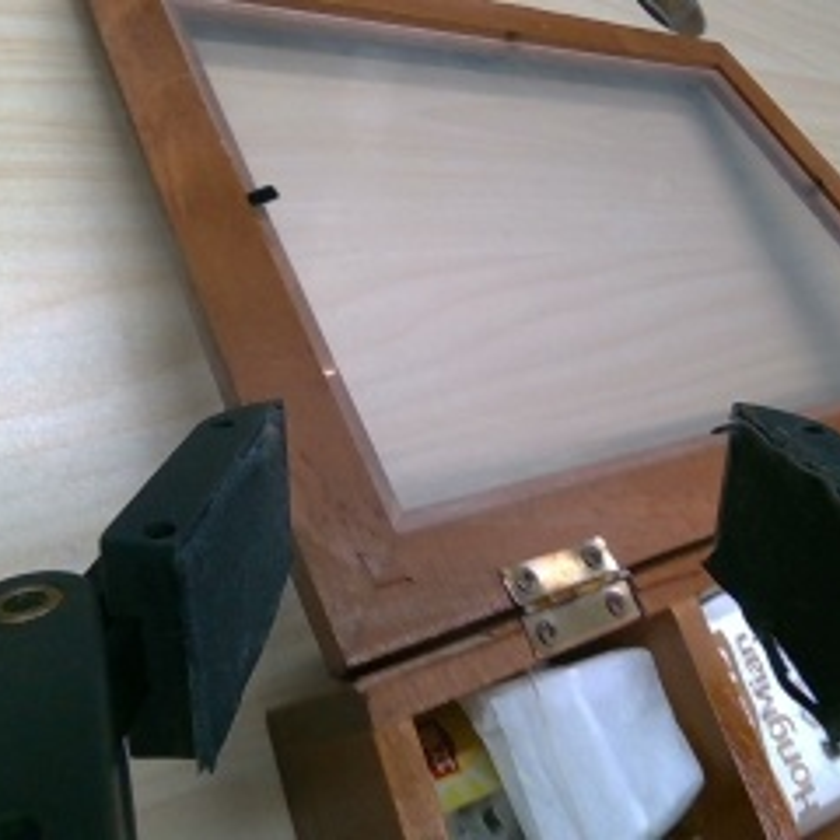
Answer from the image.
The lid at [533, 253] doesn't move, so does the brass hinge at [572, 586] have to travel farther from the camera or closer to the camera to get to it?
Farther.
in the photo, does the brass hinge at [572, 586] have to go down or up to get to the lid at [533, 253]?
Up.
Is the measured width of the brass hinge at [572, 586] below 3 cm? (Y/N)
Y.
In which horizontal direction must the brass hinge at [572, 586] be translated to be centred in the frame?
Left.
